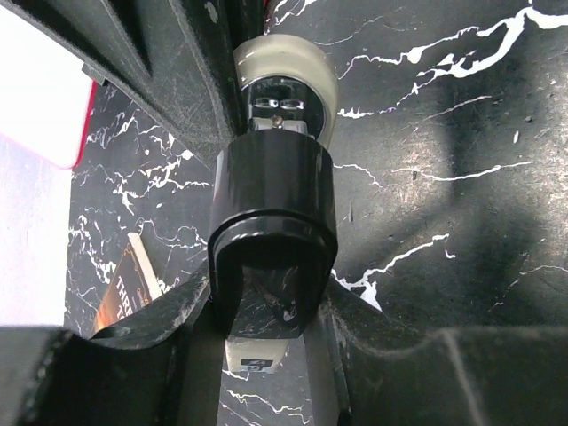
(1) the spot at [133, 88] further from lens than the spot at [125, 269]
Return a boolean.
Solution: False
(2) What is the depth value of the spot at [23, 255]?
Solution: Approx. 530 mm
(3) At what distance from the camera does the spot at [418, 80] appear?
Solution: Approx. 169 mm
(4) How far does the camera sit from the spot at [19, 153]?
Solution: Approx. 521 mm
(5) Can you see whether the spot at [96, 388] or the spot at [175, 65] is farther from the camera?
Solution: The spot at [175, 65]
